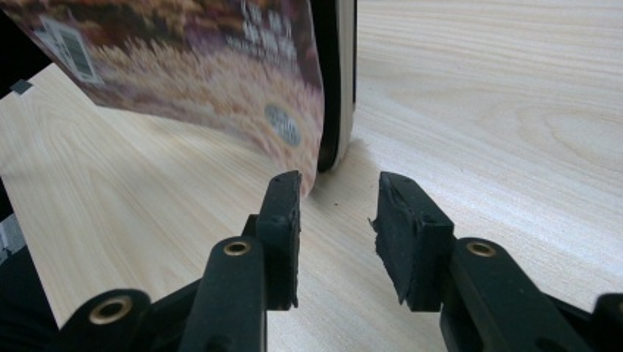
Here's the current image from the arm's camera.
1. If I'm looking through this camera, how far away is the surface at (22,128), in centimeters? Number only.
36.2
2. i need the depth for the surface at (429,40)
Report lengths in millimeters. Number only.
238
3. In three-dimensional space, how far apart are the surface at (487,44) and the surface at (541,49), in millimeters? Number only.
32
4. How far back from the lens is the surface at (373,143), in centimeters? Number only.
19.9
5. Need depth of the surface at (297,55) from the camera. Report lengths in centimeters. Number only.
12.3
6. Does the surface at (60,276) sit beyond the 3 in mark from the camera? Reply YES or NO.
YES.
